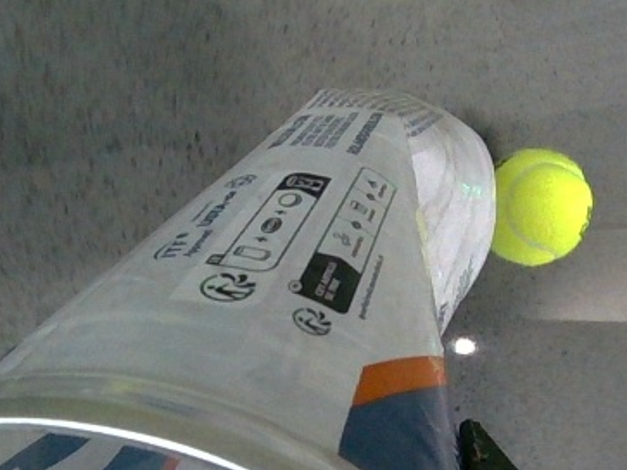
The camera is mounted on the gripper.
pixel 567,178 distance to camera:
37.7 cm
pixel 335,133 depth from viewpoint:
15.7 cm
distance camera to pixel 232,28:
28.7 cm
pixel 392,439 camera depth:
7.3 cm
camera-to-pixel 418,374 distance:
8.4 cm
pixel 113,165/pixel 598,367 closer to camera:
pixel 113,165
